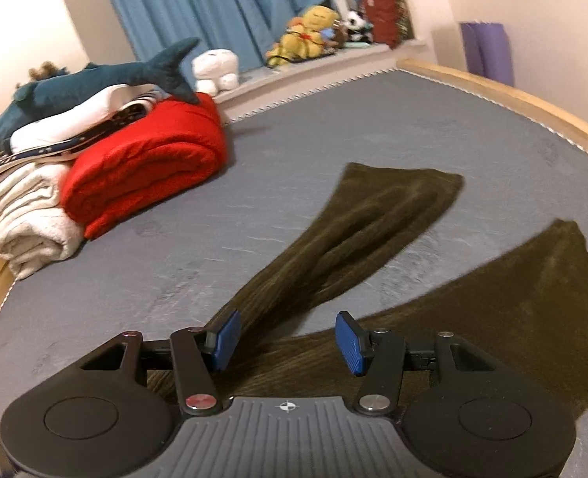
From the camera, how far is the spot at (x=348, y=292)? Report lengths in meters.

0.398 metres

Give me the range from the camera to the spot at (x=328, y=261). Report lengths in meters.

0.414 metres

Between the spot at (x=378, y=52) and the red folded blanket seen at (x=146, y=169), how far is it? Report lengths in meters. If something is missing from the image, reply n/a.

1.152 metres

